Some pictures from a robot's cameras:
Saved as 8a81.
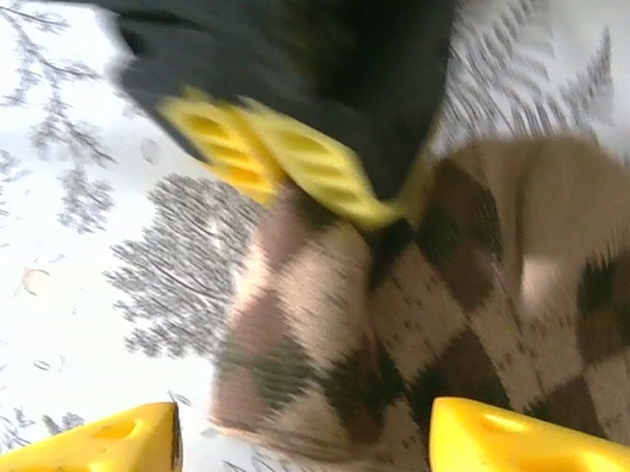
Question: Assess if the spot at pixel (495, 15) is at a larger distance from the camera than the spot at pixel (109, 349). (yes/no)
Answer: yes

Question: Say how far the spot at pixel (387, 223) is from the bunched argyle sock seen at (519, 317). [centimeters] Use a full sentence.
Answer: A straight line from the spot at pixel (387, 223) to the bunched argyle sock seen at (519, 317) would be 4.1 centimeters long.

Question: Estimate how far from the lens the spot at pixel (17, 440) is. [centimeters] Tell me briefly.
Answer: The spot at pixel (17, 440) sits 14.5 centimeters from the camera.

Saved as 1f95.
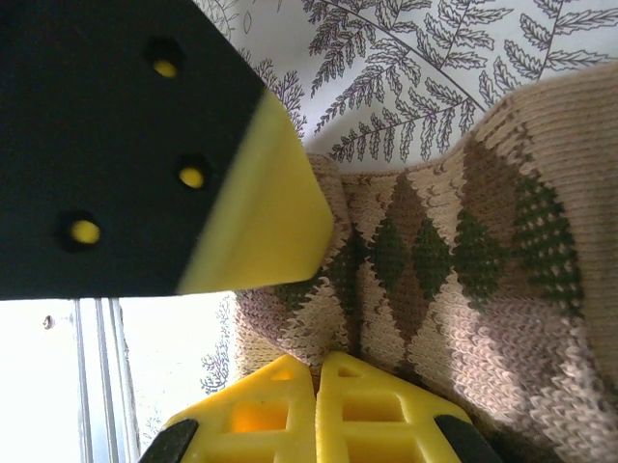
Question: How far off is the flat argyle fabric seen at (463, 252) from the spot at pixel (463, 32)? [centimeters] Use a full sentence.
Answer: Measured in 3D, the distance from the spot at pixel (463, 32) to the flat argyle fabric seen at (463, 252) is 5.9 centimeters.

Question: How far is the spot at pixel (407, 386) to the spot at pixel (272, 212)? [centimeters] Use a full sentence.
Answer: The estimated distance from the spot at pixel (272, 212) to the spot at pixel (407, 386) is 4.3 centimeters.

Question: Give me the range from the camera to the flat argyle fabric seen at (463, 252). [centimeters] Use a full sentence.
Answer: In camera coordinates, the flat argyle fabric seen at (463, 252) has a depth of 6.7 centimeters.

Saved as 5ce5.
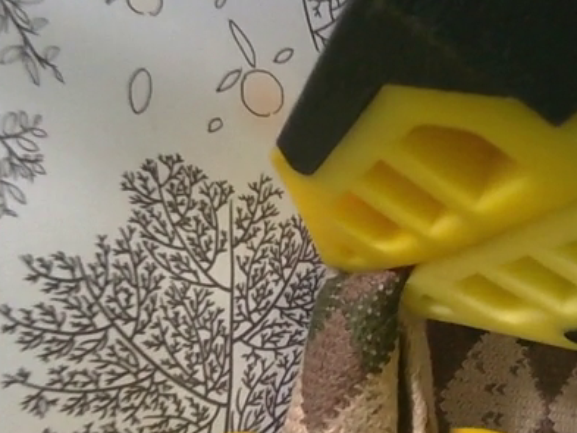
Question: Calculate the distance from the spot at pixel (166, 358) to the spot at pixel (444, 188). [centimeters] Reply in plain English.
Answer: Straight-line distance, the spot at pixel (166, 358) to the spot at pixel (444, 188): 5.9 centimeters.

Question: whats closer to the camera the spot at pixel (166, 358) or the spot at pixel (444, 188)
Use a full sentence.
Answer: Comparing how far the spot at pixel (166, 358) and the spot at pixel (444, 188) are from the camera, the nearer is the spot at pixel (444, 188).

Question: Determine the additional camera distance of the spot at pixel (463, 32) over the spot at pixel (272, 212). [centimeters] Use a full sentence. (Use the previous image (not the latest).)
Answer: The depth of the spot at pixel (463, 32) exceeds that of the spot at pixel (272, 212) by 2.7 centimeters.

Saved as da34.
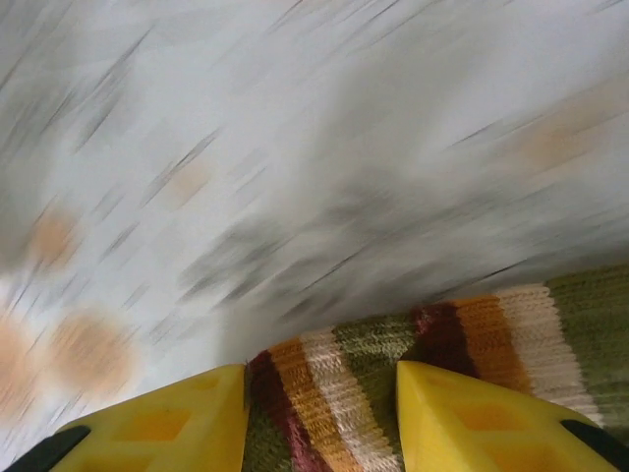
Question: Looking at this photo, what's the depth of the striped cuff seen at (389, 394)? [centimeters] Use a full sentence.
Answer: Relative to the camera, the striped cuff seen at (389, 394) sits at a depth of 9.1 centimeters.

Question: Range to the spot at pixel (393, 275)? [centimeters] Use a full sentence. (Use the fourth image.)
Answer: The camera is separated from the spot at pixel (393, 275) by 9.6 centimeters.

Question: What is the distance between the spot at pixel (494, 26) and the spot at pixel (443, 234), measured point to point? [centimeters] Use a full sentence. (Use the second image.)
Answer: The spot at pixel (443, 234) lies at a distance from the spot at pixel (494, 26) of about 5.3 centimeters.

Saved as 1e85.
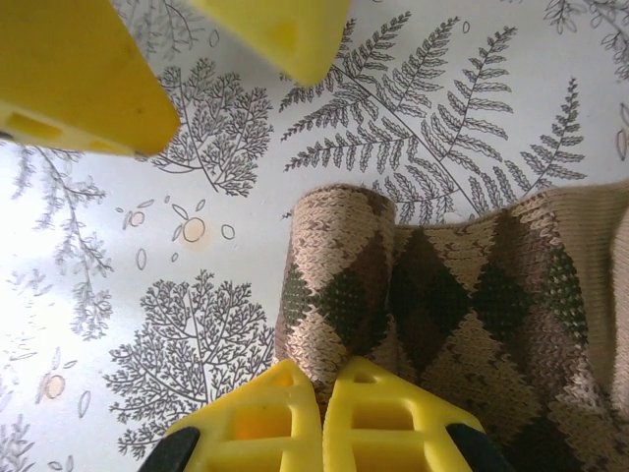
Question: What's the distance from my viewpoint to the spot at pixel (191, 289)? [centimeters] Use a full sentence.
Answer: In this image, the depth of the spot at pixel (191, 289) is roughly 13.1 centimeters.

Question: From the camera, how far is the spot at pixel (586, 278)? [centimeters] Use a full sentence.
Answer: The distance from the camera to the spot at pixel (586, 278) is 8.4 centimeters.

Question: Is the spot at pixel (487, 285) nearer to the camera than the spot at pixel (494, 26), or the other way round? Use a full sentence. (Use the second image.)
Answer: Between the spot at pixel (494, 26) and the spot at pixel (487, 285), the one that comes first in depth is the spot at pixel (487, 285).

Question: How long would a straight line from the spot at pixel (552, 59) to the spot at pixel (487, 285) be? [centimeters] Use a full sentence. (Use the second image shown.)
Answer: As the crow flies, the spot at pixel (552, 59) to the spot at pixel (487, 285) is 5.3 centimeters.

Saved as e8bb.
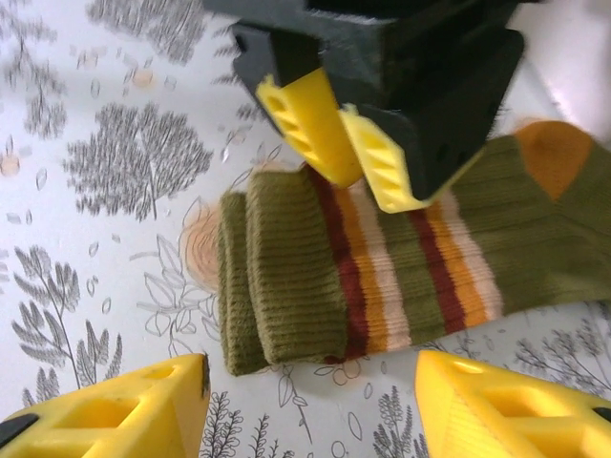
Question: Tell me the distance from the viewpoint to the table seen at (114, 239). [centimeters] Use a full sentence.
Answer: The photo places the table seen at (114, 239) at a depth of 16.0 centimeters.

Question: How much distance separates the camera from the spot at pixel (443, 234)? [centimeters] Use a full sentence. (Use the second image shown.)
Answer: The spot at pixel (443, 234) has a depth from the camera of 7.2 centimeters.

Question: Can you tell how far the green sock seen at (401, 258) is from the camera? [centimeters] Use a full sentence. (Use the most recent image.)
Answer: The depth of the green sock seen at (401, 258) is 16.9 centimeters.

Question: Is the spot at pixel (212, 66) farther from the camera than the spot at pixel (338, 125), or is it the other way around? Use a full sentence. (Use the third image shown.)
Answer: Of the spot at pixel (212, 66) and the spot at pixel (338, 125), the one sitting further away is the spot at pixel (212, 66).

